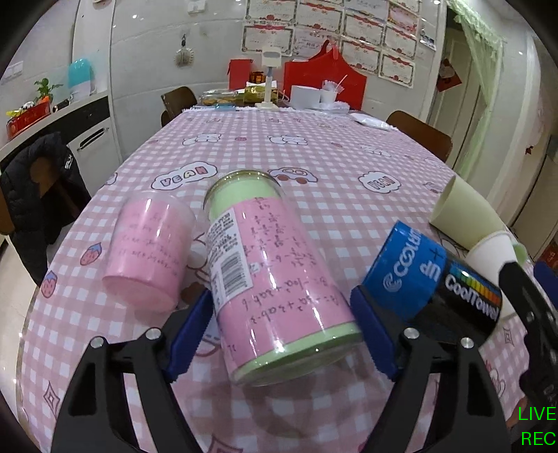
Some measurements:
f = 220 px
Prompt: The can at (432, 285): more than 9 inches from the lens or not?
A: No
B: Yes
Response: A

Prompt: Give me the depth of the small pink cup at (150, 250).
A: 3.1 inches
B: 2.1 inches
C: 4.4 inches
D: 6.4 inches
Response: C

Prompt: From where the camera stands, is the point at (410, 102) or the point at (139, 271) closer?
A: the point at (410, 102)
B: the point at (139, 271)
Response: B

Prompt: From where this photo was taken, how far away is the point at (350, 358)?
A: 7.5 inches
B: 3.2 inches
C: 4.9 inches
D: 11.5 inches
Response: C

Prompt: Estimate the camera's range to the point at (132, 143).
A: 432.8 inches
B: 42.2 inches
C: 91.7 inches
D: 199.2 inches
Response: B

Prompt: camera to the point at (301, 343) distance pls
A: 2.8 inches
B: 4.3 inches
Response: A

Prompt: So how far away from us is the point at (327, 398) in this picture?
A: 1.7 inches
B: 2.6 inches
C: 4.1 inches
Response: C

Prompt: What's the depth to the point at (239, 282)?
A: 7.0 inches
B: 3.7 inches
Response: B

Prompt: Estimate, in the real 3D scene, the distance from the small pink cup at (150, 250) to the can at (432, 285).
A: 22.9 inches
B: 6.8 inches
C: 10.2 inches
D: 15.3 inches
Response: B

